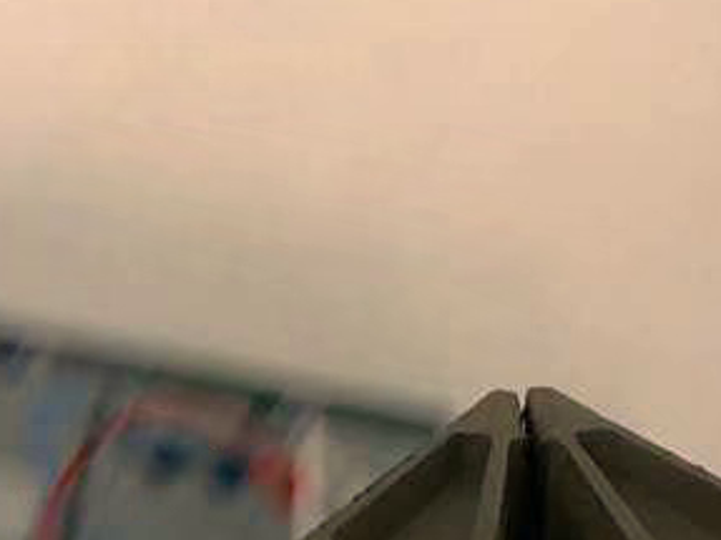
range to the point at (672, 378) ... 391 millimetres
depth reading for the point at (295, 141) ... 474 millimetres
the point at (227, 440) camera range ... 346 millimetres
